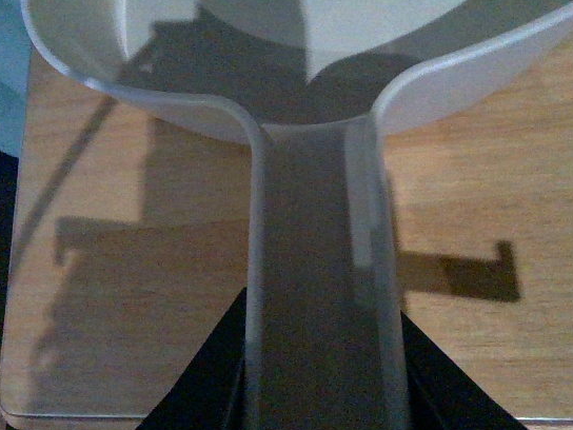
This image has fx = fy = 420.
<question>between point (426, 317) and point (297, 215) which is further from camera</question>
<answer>point (426, 317)</answer>
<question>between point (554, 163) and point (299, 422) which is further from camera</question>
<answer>point (554, 163)</answer>
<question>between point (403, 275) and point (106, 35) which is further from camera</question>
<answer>point (106, 35)</answer>
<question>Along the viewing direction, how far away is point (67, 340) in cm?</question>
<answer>16.1</answer>
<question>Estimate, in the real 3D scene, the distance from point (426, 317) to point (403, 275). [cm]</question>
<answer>1.6</answer>
